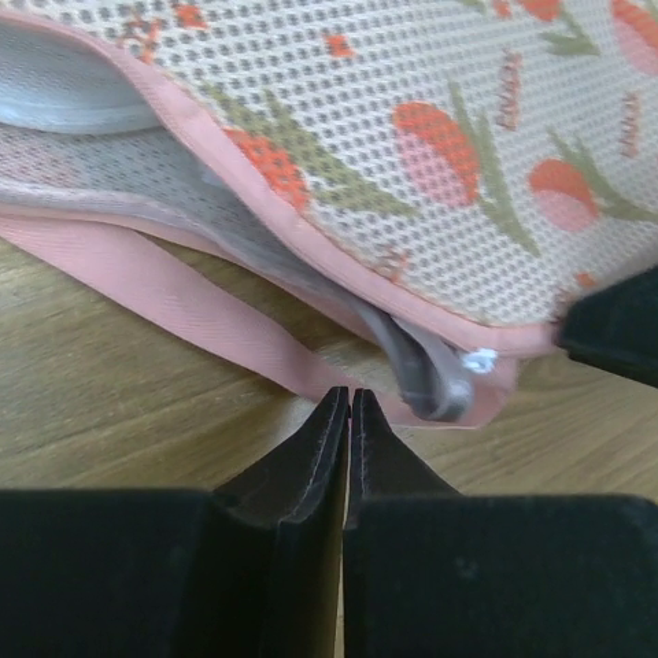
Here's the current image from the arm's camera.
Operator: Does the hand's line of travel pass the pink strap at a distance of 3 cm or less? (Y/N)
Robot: N.
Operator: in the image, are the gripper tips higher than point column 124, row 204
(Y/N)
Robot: N.
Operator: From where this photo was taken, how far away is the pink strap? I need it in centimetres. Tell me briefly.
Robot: 15 cm or so.
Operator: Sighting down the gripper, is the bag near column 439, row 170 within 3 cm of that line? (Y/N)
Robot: N.
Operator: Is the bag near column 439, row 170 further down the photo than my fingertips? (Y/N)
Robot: N.
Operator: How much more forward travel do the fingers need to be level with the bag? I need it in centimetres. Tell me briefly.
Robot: The bag is 4 cm ahead.
